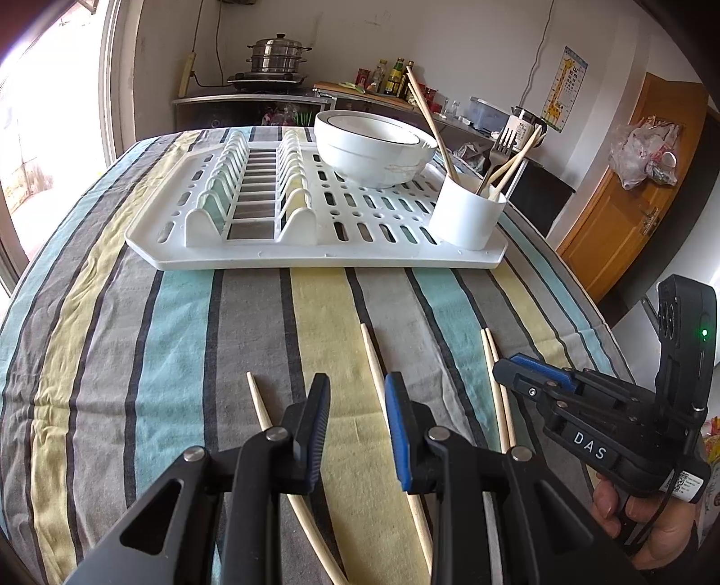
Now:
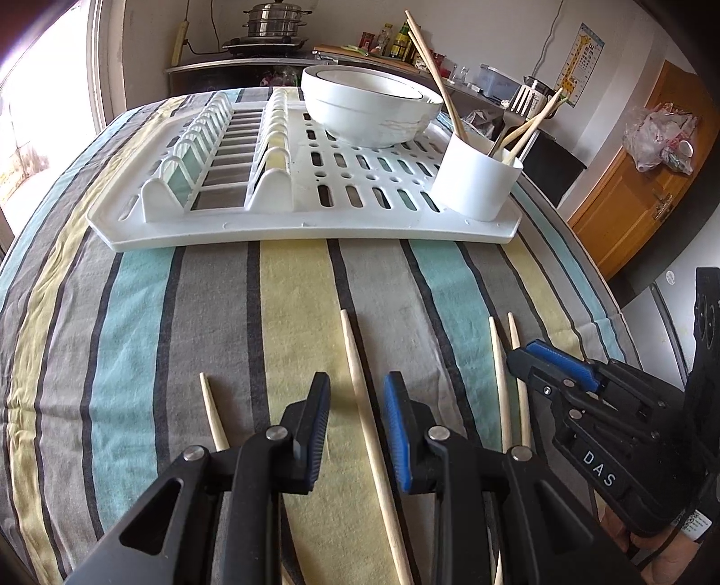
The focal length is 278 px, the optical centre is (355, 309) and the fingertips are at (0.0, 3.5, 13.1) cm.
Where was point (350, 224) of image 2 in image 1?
[363, 255]
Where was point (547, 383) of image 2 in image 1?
[532, 385]
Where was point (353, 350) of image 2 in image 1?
[373, 354]
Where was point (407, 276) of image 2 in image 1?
[412, 297]
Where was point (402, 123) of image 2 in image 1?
[403, 166]
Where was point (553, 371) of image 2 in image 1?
[536, 376]
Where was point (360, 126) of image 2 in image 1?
[367, 170]
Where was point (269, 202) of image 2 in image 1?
[296, 236]
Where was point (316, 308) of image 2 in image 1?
[340, 322]
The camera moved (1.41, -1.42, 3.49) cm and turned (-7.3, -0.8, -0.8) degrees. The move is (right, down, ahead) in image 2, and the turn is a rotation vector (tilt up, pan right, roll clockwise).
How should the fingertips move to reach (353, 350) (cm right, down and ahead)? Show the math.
Same point in image 1: (373, 354)
Lens distortion: small
With the camera's turn undone = (373, 354) rotated by (7.3, 0.8, 0.8) degrees = (376, 318)
Parallax in y = 318 - 350 = -32 px
Pixels from centre = 318 - 309 = 9 px
Depth = (focal length · move down - pixels from centre · move ahead) / parallax = (278 · (-1.42) - 9 · 3.49) / (-32) = (-394.76 - 31.41) / (-32) = -426.17 / (-32) = 13.3 cm
Right of the camera = (x - centre x) · depth / focal length = (353 - 355) · 13.3 / 278 = -0.1 cm
Down from the camera = (y - centre y) · depth / focal length = (350 - 309) · 13.3 / 278 = 2.0 cm
Offset = (right, down, depth) - fingertips = (-0.1, 2.0, 13.3) - (0.0, 3.5, 13.1) = (-0.1, -1.5, 0.2) cm
Would the fingertips close on that exact spot? maybe
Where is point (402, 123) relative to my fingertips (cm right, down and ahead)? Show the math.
Same point in image 1: (403, 166)
Lens distortion: too large to triangulate
Depth by eye ≈ 21.4 cm
Right of the camera ≈ 4.4 cm
Down from the camera ≈ -17.4 cm
Offset = (right, down, depth) - fingertips = (4.4, -17.4, 21.4) - (0.0, 3.5, 13.1) = (4.4, -20.9, 8.3) cm
Would the fingertips close on that exact spot? no
